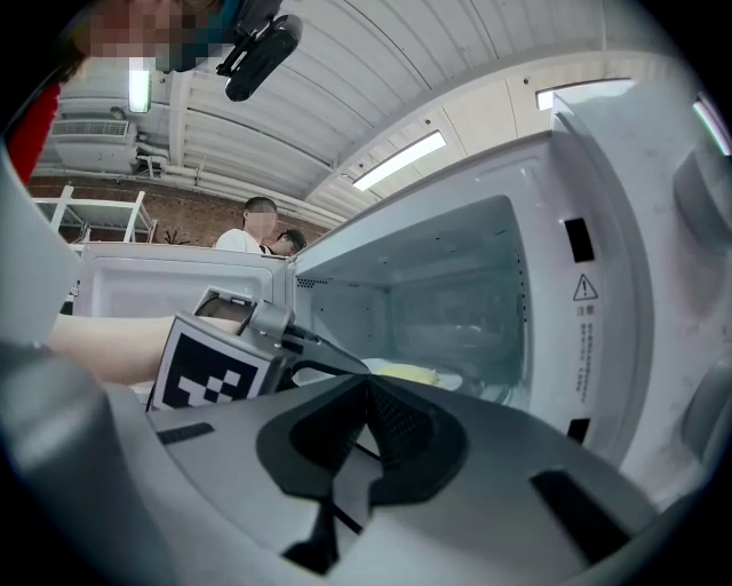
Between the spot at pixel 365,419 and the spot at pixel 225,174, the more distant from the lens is the spot at pixel 225,174.
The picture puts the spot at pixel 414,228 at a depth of 11.4 cm.
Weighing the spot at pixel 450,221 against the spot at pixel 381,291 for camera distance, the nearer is the spot at pixel 450,221.
